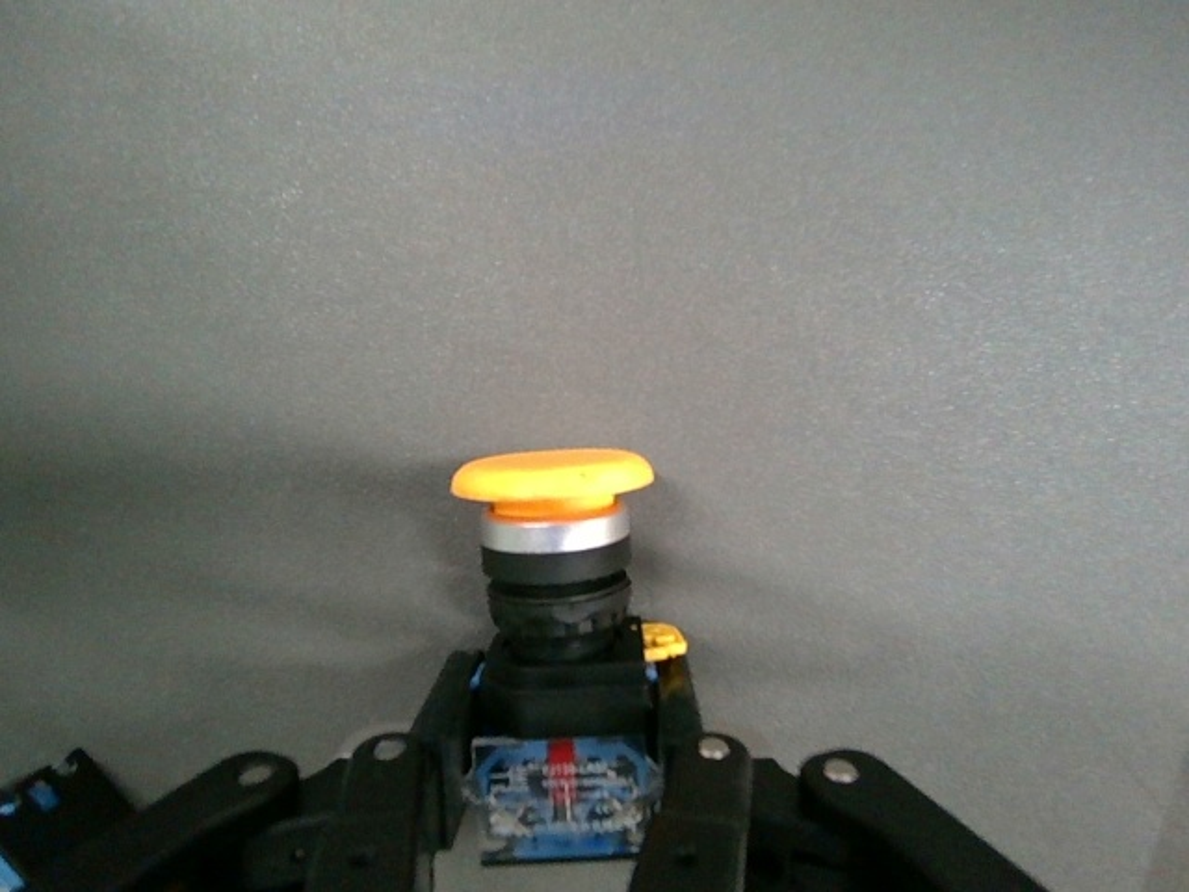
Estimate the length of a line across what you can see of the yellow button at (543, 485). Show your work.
Actual size ≈ 3.7 cm
Edges: (452, 485), (647, 485)
Size in the image = 647 − 452 = 195 px
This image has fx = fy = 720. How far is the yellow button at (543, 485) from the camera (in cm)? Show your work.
Depth = focal length × actual size / size in the image = 720 × 3.7 / 195 = 13.7 cm
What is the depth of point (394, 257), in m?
0.16
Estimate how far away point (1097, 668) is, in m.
0.17
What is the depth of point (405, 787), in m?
0.11
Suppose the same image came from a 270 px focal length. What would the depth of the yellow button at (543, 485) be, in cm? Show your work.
Depth = focal length × actual size / size in the image = 270 × 3.7 / 195 = 5.1 cm
